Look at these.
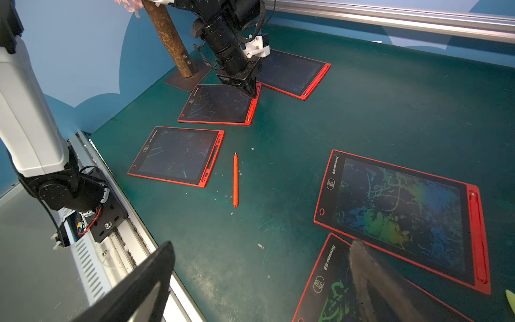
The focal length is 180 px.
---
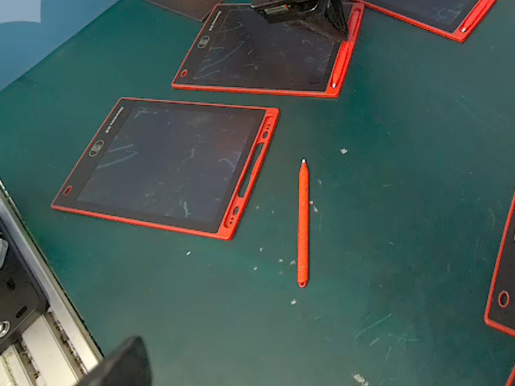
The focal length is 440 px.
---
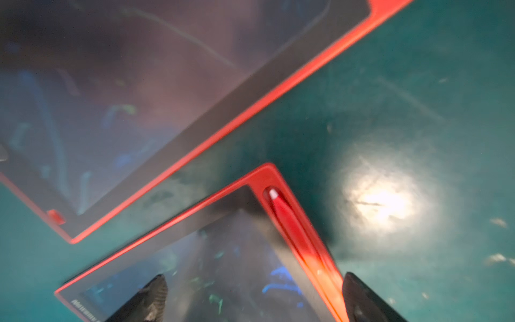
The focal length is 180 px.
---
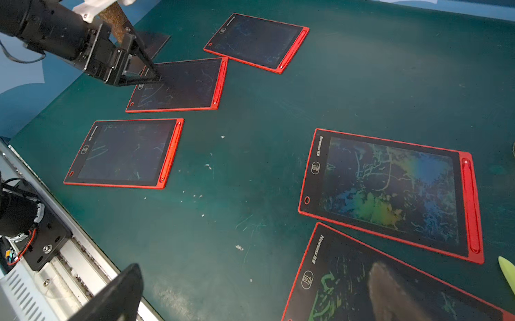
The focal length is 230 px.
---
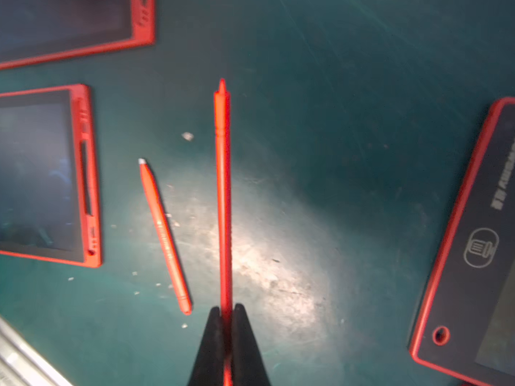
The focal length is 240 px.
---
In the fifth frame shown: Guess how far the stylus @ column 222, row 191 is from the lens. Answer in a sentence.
The stylus @ column 222, row 191 lies at roughly 3.1 in from the camera.
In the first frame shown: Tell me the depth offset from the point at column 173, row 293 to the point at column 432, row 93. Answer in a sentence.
Measured from the camera, the point at column 432, row 93 sits behind the point at column 173, row 293 by 3.7 in.
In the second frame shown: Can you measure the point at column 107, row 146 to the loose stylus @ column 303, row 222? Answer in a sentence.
Measured in 3D, the distance from the point at column 107, row 146 to the loose stylus @ column 303, row 222 is 10.7 in.
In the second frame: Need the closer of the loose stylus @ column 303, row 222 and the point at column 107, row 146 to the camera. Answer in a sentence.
Of the loose stylus @ column 303, row 222 and the point at column 107, row 146, nearest the camera position is the loose stylus @ column 303, row 222.
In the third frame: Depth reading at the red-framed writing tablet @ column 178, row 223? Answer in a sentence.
The scene depth at the red-framed writing tablet @ column 178, row 223 is 4.3 in.
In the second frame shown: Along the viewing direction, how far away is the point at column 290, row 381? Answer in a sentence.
In camera coordinates, the point at column 290, row 381 has a depth of 14.2 in.
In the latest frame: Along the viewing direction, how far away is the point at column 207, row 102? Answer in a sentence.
From the lens, the point at column 207, row 102 is about 6.4 in away.
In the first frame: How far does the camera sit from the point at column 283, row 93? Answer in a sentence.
Looking through the camera, the point at column 283, row 93 is about 19.4 in away.
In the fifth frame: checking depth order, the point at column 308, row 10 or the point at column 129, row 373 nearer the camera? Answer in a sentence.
In the comparison between the point at column 308, row 10 and the point at column 129, row 373, the closer to the camera is the point at column 308, row 10.
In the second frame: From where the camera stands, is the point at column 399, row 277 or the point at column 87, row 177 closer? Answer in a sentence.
Of the point at column 399, row 277 and the point at column 87, row 177, the one in front from the camera's view is the point at column 399, row 277.
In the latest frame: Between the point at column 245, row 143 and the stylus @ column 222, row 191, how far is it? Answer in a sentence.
The direct distance between the stylus @ column 222, row 191 and the point at column 245, row 143 works out to 3.5 in.
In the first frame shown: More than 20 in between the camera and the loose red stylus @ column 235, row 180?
nope
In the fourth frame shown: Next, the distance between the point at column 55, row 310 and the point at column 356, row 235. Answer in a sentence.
A string stretched from the point at column 55, row 310 to the point at column 356, row 235 would measure 17.9 in.
